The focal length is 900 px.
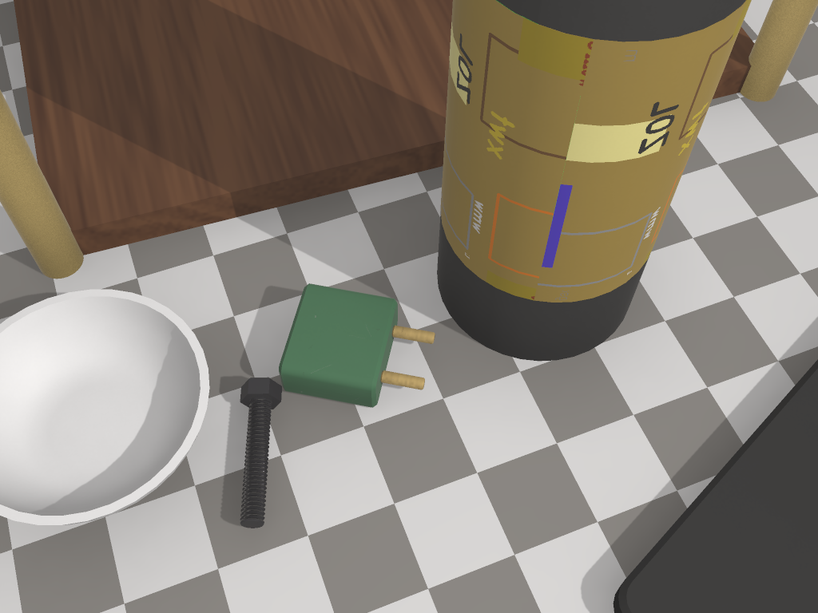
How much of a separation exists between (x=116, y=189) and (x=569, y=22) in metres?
0.214

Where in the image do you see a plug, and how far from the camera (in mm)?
(345,346), 315 mm

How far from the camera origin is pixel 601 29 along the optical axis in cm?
20.4

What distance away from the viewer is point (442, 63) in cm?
39.4

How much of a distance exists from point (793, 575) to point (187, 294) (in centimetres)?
23.2

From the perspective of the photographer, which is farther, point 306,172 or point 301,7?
point 301,7

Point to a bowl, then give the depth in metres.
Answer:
(94, 404), 0.318 metres

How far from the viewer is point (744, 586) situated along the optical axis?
27.7 centimetres

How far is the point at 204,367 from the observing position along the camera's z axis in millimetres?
302

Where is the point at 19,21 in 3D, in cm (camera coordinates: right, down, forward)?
(-17.5, -12.8, 40.7)

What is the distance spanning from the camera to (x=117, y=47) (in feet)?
1.306

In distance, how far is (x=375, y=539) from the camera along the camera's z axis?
296 millimetres

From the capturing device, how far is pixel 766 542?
0.934 ft

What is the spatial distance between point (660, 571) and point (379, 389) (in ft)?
0.360

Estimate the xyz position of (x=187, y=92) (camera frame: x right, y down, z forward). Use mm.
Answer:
(-94, -91, 383)

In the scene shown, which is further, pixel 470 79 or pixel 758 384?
pixel 758 384

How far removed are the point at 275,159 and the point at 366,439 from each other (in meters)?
0.123

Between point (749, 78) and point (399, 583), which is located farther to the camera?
point (749, 78)

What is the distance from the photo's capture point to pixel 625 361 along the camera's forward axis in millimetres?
333
